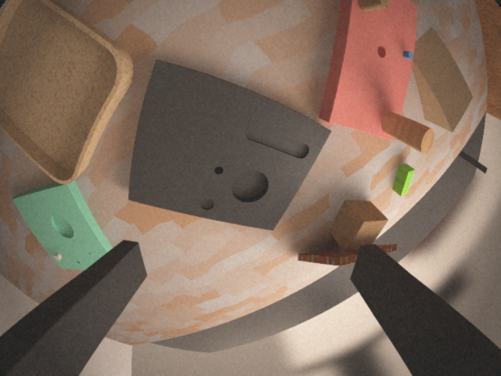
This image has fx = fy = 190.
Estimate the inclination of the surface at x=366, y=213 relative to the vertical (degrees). 0
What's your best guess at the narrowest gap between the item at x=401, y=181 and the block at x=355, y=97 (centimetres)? 9.0
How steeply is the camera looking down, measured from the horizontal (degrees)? 55
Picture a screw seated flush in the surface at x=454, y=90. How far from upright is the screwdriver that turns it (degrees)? 25
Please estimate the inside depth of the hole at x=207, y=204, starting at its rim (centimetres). 0.3
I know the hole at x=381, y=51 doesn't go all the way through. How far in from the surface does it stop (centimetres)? 0.9
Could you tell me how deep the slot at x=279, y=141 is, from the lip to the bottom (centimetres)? 0.4
